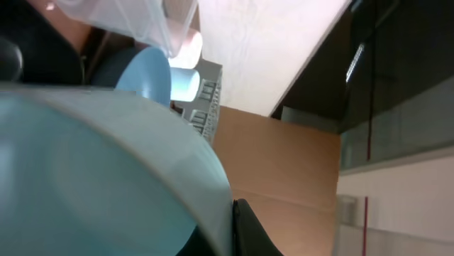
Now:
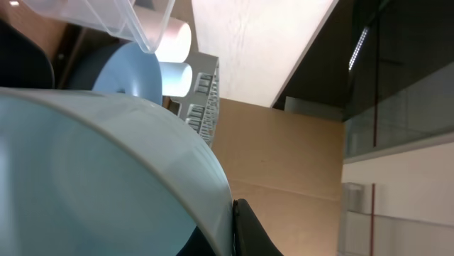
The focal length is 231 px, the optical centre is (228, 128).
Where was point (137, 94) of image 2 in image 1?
[148, 98]
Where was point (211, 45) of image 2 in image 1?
[215, 53]
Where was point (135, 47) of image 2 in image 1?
[153, 52]
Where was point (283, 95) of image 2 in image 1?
[281, 105]
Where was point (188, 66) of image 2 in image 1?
[196, 72]
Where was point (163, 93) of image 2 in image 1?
[171, 98]
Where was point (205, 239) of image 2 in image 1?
on the gripper
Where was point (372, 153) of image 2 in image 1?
[367, 166]
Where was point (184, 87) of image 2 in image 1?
[191, 93]
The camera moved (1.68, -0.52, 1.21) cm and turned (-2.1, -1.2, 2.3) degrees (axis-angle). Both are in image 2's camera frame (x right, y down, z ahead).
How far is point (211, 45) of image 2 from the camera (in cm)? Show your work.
In image 1: (215, 53)
Lens distortion: small
Corrected for the turn = (215, 53) rotated by (2.1, 1.2, -2.3) degrees = (217, 44)
Shift in x = 217 - 211 = 6 px, too small to triangulate
Depth by eye ≈ 78.9 cm
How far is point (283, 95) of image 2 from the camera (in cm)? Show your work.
In image 1: (281, 105)
Lens distortion: small
Corrected for the turn = (281, 105) rotated by (2.1, 1.2, -2.3) degrees = (285, 94)
Shift in x = 285 - 283 = 2 px, too small to triangulate
Depth by eye ≈ 114.7 cm
